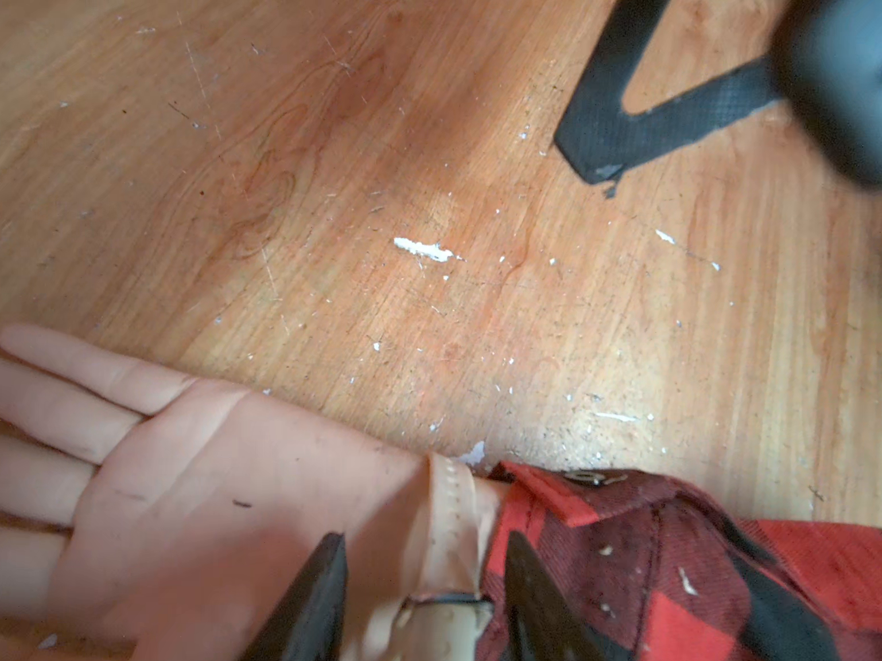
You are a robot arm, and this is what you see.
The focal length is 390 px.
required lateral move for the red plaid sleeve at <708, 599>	right
